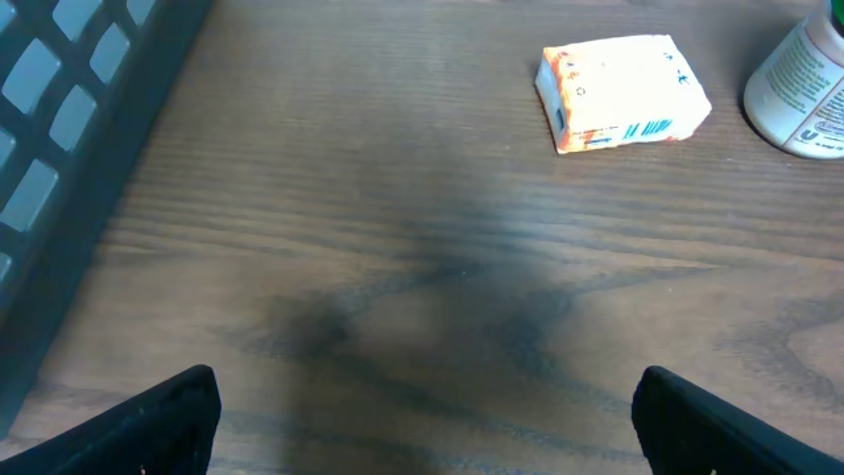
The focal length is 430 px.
Q1. can u tell if the jar at (803, 93) is left or right of gripper
A1. right

Q2. In the photo, does the orange box at (620, 93) appear to the left of the hand? Answer yes or no.
A2. no

Q3. Would moving the gripper 20 cm in its pointing direction leave it still before the orange box at (620, 93)? Answer yes or no.
A3. no

